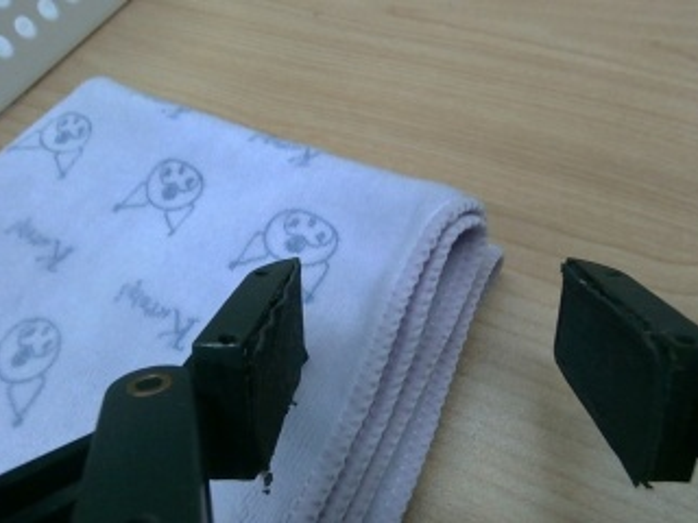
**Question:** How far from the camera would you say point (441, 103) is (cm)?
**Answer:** about 18.2 centimetres

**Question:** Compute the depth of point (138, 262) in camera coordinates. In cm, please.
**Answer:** about 13.9 centimetres

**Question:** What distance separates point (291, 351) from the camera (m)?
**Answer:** about 0.086 metres

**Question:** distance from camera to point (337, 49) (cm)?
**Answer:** about 21.5 centimetres

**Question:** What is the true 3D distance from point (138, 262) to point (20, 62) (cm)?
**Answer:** about 17.2 centimetres

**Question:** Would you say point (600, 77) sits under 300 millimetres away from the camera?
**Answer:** yes

